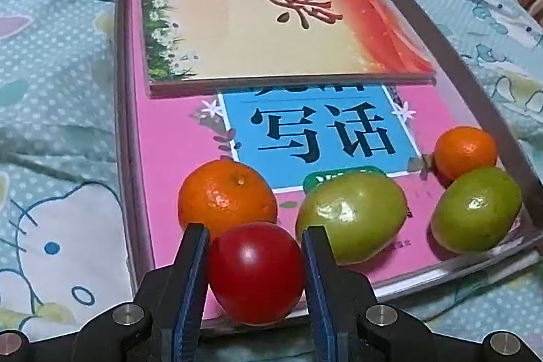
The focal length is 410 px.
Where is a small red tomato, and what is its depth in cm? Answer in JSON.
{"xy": [254, 259], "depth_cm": 10.5}
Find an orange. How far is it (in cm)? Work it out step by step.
Position in the image: (225, 194)
Endpoints: (178, 209), (268, 185)
Apparent span = √((268 − 178)² + (209 − 185)²) = 93 px
True span ≈ 3.7 cm
Distance from the camera = focal length × true span ÷ apparent span = 410 × 3.7 ÷ 93 = 16.3 cm
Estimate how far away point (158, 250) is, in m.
0.166
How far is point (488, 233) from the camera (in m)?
0.172
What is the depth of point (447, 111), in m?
0.270
